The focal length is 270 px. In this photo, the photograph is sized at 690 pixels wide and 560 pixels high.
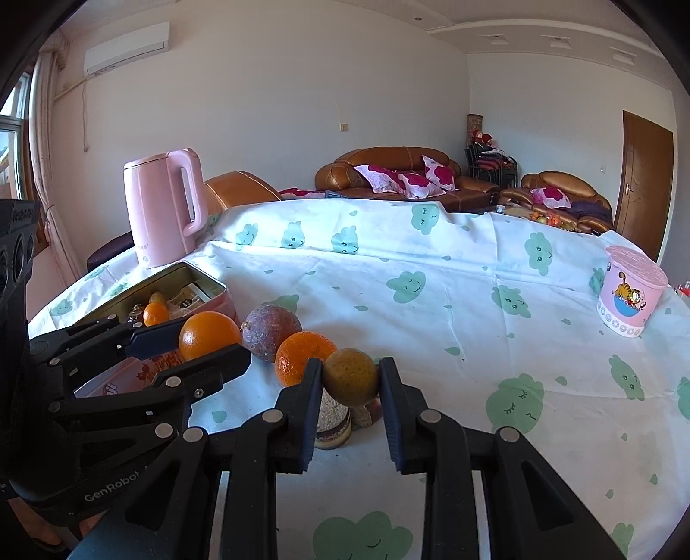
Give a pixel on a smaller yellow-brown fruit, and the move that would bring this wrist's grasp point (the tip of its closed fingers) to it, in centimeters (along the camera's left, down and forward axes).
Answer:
[351, 377], offset (0.0, -0.3, -2.2)

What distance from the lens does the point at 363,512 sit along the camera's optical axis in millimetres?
111

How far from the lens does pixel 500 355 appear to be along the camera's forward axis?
0.658 feet

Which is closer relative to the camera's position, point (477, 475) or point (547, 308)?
point (477, 475)

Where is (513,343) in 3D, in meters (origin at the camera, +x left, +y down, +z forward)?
(-0.154, 0.043, 0.210)

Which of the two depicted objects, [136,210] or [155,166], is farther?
[136,210]

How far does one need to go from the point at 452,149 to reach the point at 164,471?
4.36 meters

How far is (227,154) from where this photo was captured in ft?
6.20

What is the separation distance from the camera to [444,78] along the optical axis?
2.73m

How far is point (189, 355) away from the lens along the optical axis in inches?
4.89

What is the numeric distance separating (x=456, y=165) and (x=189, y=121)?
10.617 feet

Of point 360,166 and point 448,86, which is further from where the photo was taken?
point 448,86

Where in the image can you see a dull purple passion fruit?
(270,331)

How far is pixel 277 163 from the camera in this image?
7.205 ft

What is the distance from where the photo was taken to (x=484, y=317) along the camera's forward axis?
0.24 meters

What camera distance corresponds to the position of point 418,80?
255.4 centimetres

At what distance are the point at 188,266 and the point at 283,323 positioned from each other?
8.30 inches

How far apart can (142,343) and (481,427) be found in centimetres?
21.9

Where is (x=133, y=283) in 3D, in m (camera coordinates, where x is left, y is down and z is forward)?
(0.391, -0.025, 0.366)
